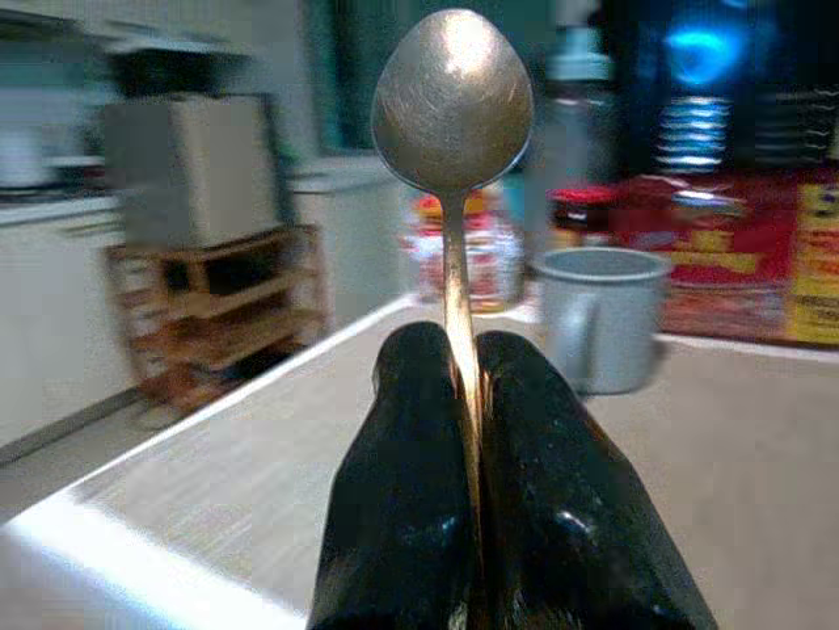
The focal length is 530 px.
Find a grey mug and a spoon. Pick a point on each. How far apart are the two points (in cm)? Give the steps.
Grey mug: pixel (601, 316), depth ≈ 31.8 cm
Spoon: pixel (451, 99), depth ≈ 12.6 cm
Gap across the image ≈ 11.5 cm
Depth gap = 31.8 - 12.6 = 19.2 cm
Straight-line distance = √(gap across the image² + depth gap²) = √(11.5² + 19.2²) = 22.4 cm
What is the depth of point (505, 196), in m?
0.488
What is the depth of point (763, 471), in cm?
25.9
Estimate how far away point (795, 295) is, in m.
0.384
